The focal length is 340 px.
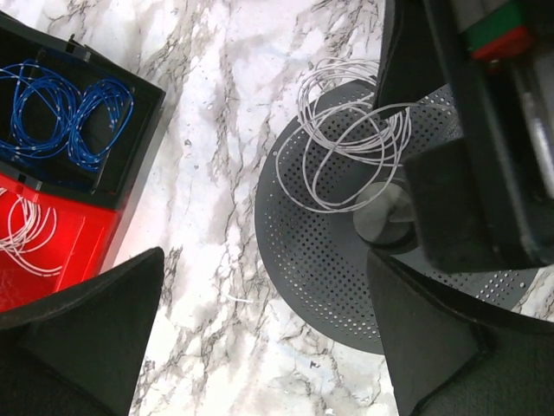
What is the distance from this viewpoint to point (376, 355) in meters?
0.308

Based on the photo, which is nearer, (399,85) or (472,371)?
(472,371)

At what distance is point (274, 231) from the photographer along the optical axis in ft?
0.830

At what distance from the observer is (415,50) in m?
0.127

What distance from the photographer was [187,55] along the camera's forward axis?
33.1 centimetres

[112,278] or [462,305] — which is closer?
[462,305]

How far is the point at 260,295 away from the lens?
1.067 feet

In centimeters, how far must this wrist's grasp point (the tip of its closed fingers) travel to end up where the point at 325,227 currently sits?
10.6

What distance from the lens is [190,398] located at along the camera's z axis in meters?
0.341

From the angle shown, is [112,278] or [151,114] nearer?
[112,278]

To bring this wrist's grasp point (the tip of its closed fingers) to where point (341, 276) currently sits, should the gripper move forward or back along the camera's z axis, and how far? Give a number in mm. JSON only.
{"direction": "forward", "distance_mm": 96}

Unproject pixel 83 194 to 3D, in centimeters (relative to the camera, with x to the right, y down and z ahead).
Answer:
(-17.2, -1.5, 29.5)

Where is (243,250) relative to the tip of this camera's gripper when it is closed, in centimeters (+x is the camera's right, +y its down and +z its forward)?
(-2.8, 1.7, 17.8)

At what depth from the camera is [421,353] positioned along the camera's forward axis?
92mm

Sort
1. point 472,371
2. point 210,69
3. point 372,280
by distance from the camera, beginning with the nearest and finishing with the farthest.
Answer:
1. point 472,371
2. point 372,280
3. point 210,69

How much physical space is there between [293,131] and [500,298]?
0.602 feet

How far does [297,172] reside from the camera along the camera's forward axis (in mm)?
249

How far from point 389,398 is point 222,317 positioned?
0.171m

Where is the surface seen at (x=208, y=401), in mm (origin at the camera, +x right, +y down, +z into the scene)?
(-72, 190, 338)

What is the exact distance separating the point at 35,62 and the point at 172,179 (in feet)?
0.603

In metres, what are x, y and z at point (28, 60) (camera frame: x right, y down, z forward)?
(-0.252, -0.153, 0.337)

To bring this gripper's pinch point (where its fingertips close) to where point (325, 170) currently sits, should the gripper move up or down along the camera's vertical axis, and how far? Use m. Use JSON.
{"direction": "up", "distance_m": 0.049}

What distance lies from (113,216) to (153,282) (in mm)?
212

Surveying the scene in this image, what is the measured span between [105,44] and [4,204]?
20.3 centimetres

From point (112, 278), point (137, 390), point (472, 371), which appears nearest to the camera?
point (472, 371)

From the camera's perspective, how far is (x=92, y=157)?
341mm
